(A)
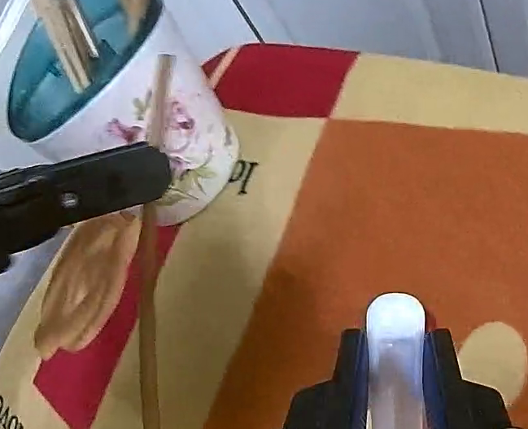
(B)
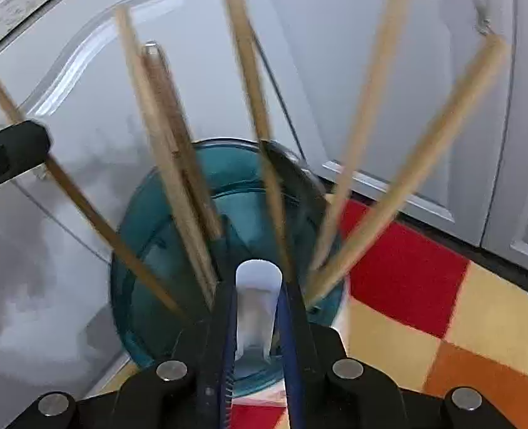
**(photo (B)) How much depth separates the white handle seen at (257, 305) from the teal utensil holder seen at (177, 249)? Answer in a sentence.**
The depth of the teal utensil holder seen at (177, 249) exceeds that of the white handle seen at (257, 305) by 103 mm.

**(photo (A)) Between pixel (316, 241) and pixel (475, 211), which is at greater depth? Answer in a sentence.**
Looking at pixel (316, 241) and pixel (475, 211), the one further back is pixel (316, 241).

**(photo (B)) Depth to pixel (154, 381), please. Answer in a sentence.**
The camera sees pixel (154, 381) at a depth of 75 mm.

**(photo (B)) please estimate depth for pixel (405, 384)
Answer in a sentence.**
From the lens, pixel (405, 384) is about 226 mm away.

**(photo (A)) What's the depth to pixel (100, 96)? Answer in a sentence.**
Pixel (100, 96) appears at a camera distance of 242 mm.

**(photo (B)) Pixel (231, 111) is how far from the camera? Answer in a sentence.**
The depth of pixel (231, 111) is 698 mm.

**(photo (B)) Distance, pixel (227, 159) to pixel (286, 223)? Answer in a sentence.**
The real-world distance between pixel (227, 159) and pixel (286, 223) is approximately 46 mm.

